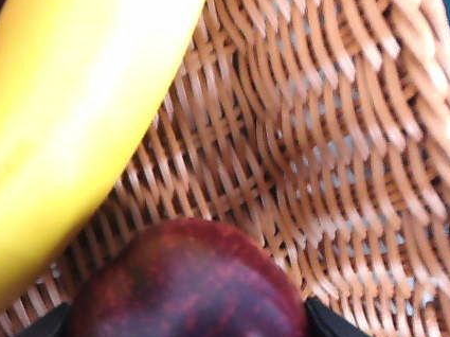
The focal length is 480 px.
Side of the gripper the wicker basket near <351, 156> is on (as seen in the image): right
Taking the yellow banana near <33, 156> as reference, the wicker basket near <351, 156> appears on the right side in the photo.
Taking the plum near <186, 336> as reference, the yellow banana near <33, 156> appears on the left side in the photo.
Sliding the plum near <186, 336> over to the yellow banana near <33, 156> would move it in the image in this vertical direction: up.
Vertical direction in the photo, the plum near <186, 336> to the wicker basket near <351, 156>: up.
